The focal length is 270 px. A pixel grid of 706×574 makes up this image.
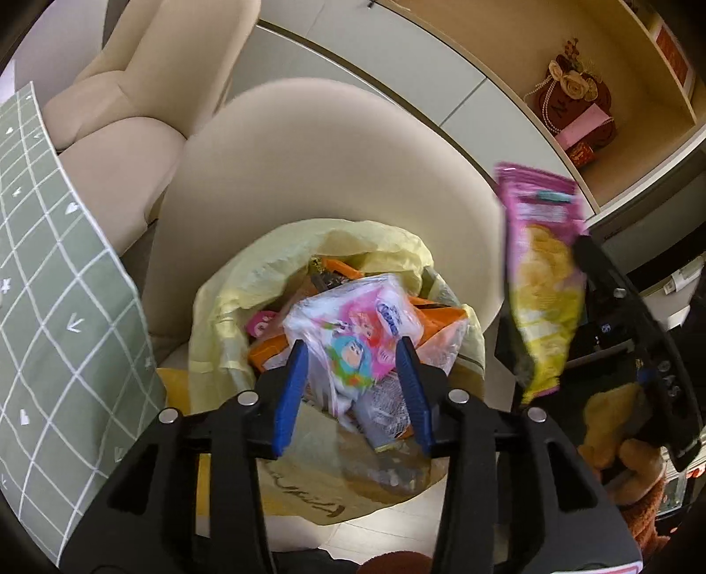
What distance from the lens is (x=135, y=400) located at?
0.16 m

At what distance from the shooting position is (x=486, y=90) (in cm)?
41.2

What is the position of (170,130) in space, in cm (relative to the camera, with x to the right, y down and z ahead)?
(-52.6, -44.0, 57.0)

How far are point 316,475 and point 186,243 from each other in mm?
223

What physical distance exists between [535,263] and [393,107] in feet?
0.56

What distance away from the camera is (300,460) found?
0.11 meters

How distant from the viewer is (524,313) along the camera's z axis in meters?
0.12

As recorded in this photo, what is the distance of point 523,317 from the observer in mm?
123

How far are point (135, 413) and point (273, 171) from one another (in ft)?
0.79

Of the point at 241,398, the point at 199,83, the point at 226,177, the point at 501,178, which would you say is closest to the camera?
the point at 241,398

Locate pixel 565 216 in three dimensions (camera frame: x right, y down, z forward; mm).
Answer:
(118, -36, 111)

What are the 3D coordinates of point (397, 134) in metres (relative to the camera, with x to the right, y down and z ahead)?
(0.039, -0.122, 0.200)

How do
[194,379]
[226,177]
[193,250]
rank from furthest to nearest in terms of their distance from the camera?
[193,250] > [226,177] > [194,379]

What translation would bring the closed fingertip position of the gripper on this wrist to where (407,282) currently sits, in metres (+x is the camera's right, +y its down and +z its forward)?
(0.053, -0.034, 0.123)

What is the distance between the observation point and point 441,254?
25.4cm

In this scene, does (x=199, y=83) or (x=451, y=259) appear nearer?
(x=451, y=259)

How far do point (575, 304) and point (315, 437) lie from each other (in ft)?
0.53

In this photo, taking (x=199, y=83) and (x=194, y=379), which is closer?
(x=194, y=379)

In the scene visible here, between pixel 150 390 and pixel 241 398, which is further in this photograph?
pixel 150 390

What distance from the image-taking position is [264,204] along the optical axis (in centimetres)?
21.3

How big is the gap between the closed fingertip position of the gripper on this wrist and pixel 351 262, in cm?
10.4

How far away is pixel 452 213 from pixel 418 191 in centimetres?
3.9

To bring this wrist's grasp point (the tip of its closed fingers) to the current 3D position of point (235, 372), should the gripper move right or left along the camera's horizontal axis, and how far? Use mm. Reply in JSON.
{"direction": "left", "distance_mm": 58}

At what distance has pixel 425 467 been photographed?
5.22 inches

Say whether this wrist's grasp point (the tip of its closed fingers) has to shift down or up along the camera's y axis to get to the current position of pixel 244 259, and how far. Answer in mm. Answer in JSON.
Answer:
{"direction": "up", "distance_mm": 49}

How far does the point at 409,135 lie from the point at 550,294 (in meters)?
0.17

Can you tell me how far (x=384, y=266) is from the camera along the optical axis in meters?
0.24
